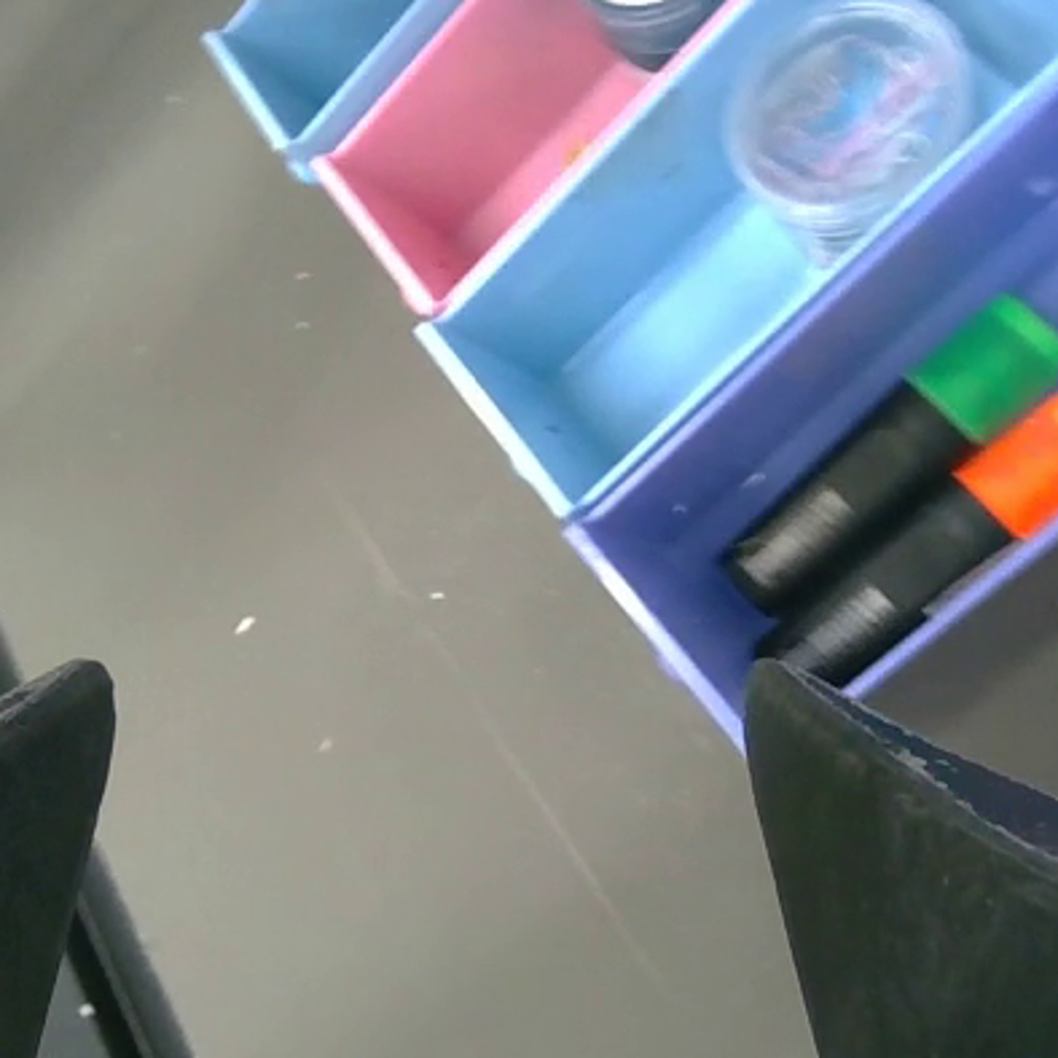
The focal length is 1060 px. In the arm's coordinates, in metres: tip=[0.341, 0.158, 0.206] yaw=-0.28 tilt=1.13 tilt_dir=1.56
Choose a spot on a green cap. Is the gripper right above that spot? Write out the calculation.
Green cap: pixel (1005, 361)
Where the gripper would land: (750, 720)
Error right in the picture ≈ 0.078 m
Error up in the picture ≈ 0.091 m
Picture right, in the arm's axes = (cos(yaw), sin(yaw)) = (cos(-0.28), sin(-0.28)) = (0.961, -0.276)
Picture up, in the arm's axes = (-sin(yaw), cos(yaw)) = (0.276, 0.961)
Move = error right × picture right + error up × picture up = 0.078 × (0.961, -0.276) + 0.091 × (0.276, 0.961) = (0.100, 0.066) m
Goal = tip + move = (0.341, 0.158) + (0.100, 0.066) = (0.441, 0.224) m
Length of the move = √(0.100² + 0.066²) = 0.120 m
Lined up (within 0.02 m)? 0.120 ≥ 0.02, so no
